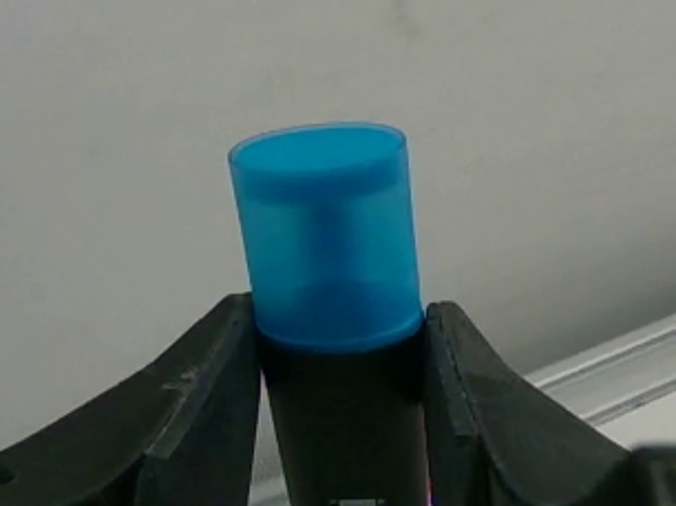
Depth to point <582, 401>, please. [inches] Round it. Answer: Roughly 18 inches.
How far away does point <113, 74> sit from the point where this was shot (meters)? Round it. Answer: Roughly 0.32 meters.
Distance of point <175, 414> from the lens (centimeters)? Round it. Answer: Roughly 10 centimeters.
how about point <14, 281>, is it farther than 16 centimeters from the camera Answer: Yep.
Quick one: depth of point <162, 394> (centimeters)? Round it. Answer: Roughly 10 centimeters.
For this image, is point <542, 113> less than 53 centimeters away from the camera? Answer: Yep.
